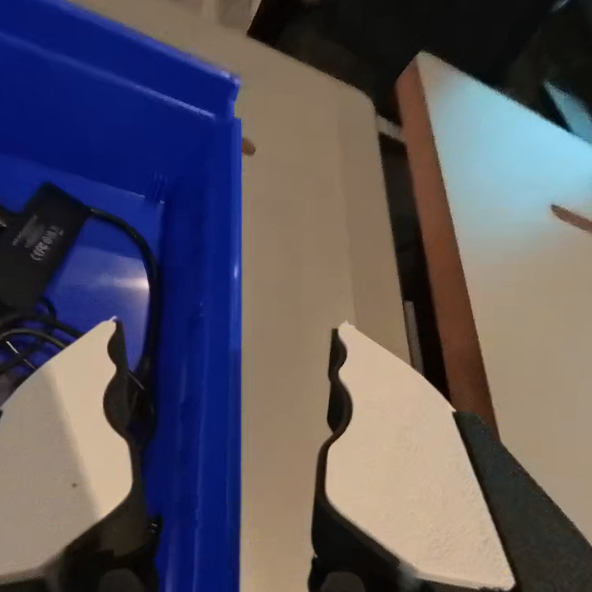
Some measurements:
Along the camera's viewing axis, the surface at column 42, row 245 is 21.9 cm out.
Ranking the surface at column 560, row 223 and the surface at column 161, row 416 by depth, the farther comes out as the surface at column 560, row 223.
The picture puts the surface at column 78, row 66 at a depth of 24.0 cm.
Depth comparison of the surface at column 519, row 406 and the surface at column 125, row 489: the farther is the surface at column 519, row 406.
The scene depth at the surface at column 288, row 567 is 23.1 cm.
